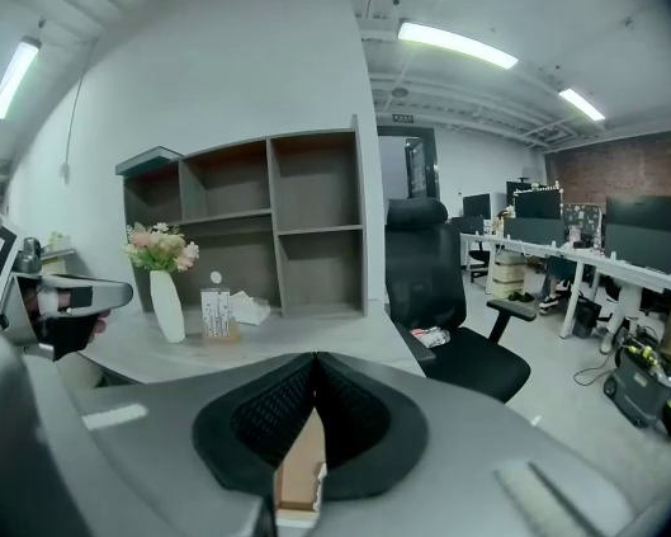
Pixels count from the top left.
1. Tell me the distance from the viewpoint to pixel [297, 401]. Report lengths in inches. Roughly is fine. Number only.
4
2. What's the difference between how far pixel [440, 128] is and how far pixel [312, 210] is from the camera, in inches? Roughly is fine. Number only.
78
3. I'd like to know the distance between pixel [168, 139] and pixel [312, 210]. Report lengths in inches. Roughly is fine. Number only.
27
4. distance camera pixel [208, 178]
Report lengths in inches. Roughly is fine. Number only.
23
